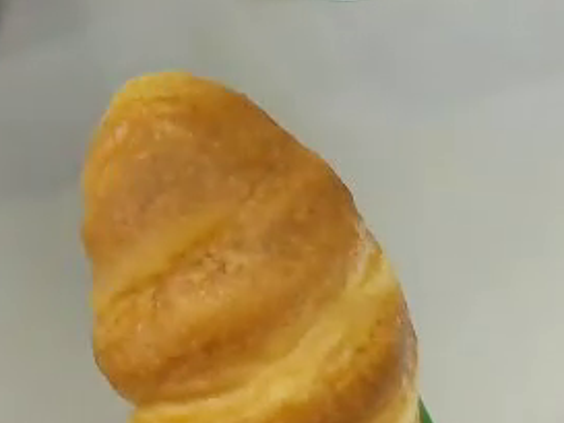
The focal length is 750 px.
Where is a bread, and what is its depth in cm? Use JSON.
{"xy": [255, 335], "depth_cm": 10.0}
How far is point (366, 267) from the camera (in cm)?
11.0
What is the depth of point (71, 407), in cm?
37.5
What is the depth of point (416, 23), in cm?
31.6
